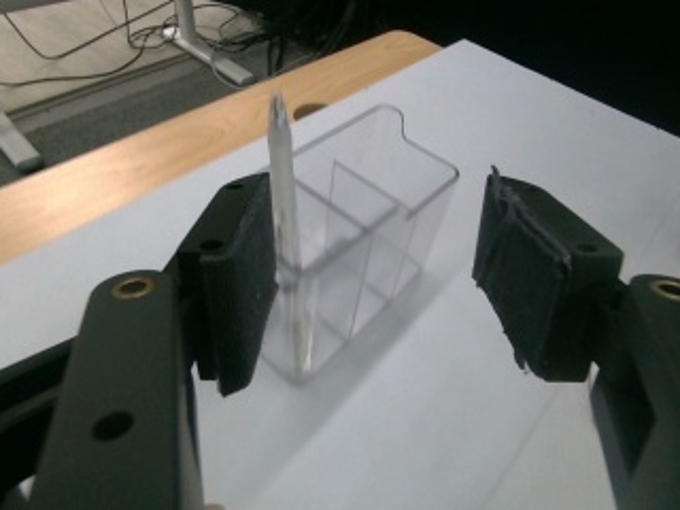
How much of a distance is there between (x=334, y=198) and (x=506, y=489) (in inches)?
6.99

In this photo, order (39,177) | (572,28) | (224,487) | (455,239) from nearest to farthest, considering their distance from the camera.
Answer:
(224,487) < (455,239) < (39,177) < (572,28)

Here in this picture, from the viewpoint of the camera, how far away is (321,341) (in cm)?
24.2

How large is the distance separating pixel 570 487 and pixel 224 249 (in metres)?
0.236

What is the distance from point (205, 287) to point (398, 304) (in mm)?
226

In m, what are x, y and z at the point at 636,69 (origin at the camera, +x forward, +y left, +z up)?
(1.114, -0.730, 0.458)

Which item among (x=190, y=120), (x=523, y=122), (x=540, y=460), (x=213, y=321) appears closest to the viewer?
(x=213, y=321)

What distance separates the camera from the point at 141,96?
61.15 inches

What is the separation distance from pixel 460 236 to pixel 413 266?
0.240 feet

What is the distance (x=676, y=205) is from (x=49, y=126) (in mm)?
1571

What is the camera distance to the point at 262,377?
25.6 centimetres

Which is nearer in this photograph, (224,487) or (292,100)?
(224,487)

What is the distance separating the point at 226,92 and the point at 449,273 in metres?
1.516

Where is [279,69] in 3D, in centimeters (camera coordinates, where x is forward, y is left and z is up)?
(180.1, 23.6, 73.0)

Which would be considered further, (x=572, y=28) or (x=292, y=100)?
(x=572, y=28)

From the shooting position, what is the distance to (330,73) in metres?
0.534

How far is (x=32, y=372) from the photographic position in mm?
71

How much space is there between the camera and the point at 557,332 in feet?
0.280

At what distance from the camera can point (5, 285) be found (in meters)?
0.279

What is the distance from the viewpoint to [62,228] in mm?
335

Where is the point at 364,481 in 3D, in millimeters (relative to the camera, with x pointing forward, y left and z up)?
(225, -12, -111)

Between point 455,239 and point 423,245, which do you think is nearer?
point 423,245

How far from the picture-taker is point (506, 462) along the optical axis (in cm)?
23.7
